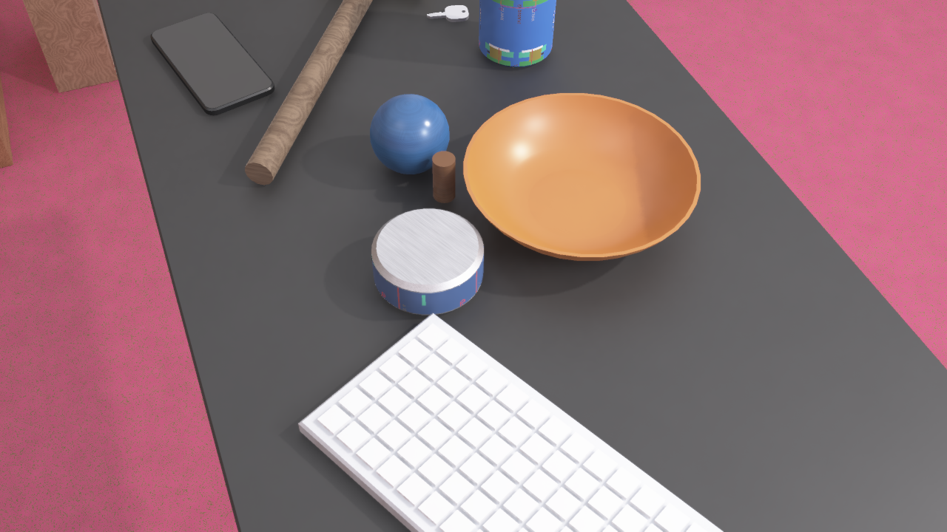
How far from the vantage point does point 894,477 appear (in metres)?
0.65

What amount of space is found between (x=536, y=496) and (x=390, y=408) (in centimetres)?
11.6

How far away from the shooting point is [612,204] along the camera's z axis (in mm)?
809

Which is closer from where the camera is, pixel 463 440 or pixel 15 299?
pixel 463 440

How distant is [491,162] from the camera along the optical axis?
81.3 centimetres

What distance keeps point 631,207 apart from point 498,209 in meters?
0.11

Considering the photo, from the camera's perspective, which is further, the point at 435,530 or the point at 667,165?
the point at 667,165

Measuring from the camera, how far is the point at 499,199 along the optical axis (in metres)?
0.80

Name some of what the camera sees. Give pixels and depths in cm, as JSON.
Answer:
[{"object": "can", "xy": [427, 261], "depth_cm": 72.4}, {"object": "bowl", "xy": [581, 176], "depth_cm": 83.0}]

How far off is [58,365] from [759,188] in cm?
138.3

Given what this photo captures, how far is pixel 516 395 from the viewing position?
669mm

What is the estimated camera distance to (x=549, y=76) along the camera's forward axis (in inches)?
36.38

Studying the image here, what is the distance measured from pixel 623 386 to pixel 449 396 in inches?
4.95

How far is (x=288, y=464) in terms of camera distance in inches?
25.66

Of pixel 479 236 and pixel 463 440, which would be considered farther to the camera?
pixel 479 236

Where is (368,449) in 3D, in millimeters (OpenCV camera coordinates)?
(-69, 121, 641)

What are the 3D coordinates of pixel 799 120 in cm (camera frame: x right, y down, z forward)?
(74.4, -33.4, 222.9)

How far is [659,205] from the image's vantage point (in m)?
0.79
